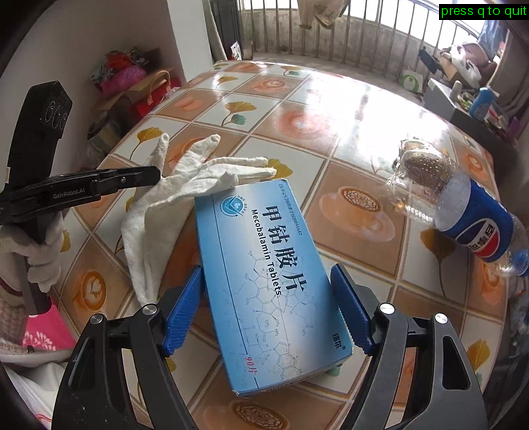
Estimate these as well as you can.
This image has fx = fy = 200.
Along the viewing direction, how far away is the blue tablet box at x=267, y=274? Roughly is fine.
11 centimeters.
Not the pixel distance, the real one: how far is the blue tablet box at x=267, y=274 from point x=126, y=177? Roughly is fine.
14 centimeters.
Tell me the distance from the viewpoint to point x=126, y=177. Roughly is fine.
14 centimeters.
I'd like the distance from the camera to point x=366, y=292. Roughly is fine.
9 centimeters.
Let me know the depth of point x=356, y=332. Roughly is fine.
7 centimeters.
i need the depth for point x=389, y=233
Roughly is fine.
16 centimeters.
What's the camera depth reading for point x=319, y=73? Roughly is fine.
34 centimeters.
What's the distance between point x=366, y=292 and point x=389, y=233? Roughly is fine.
10 centimeters.
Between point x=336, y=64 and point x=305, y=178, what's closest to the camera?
Point x=305, y=178.
